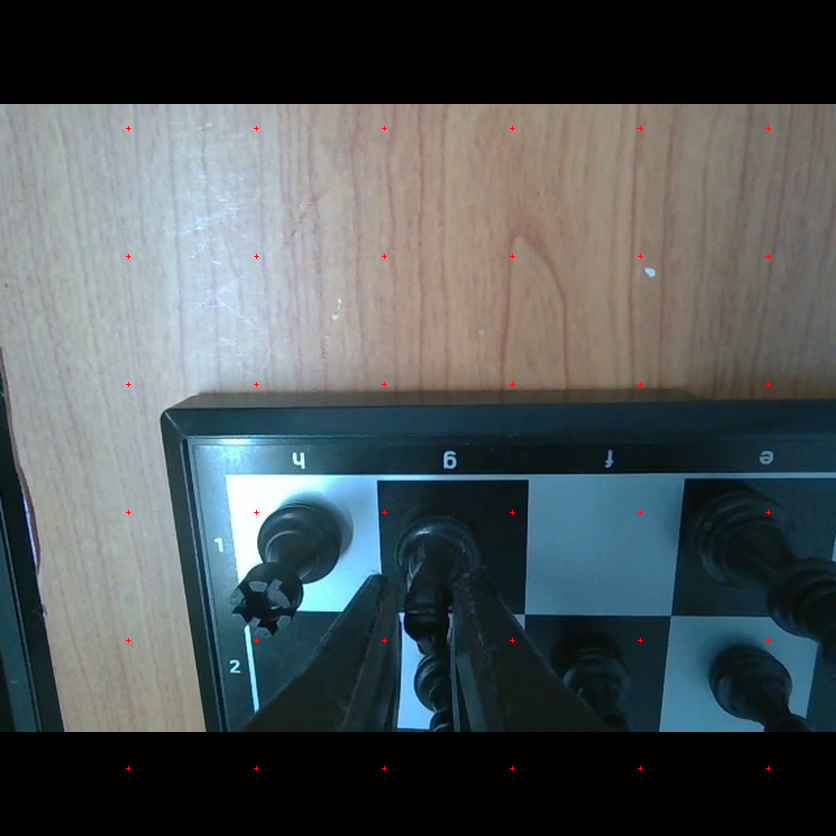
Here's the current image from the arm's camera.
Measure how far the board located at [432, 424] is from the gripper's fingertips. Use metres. 0.034
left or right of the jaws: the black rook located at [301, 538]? left
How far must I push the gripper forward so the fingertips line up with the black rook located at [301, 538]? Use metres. 0.010
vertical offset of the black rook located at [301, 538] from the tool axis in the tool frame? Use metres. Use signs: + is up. 0.006
